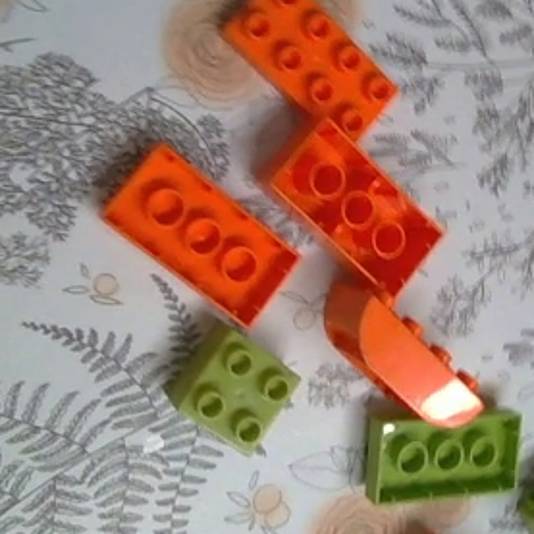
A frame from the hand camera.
I need to know whether the orange brick located at (170,209) is narrow enough for fingers that open to 67 mm. Is it?
[A] Yes
[B] No
[A]
Is the width of the lime green studded plastic brick located at (234,386) smaller than 18 mm?
[A] Yes
[B] No
[B]
To put the lime green studded plastic brick located at (234,386) at the orange brick located at (170,209), which way in the frame must it move? Choose up or down.
[A] down
[B] up
[B]
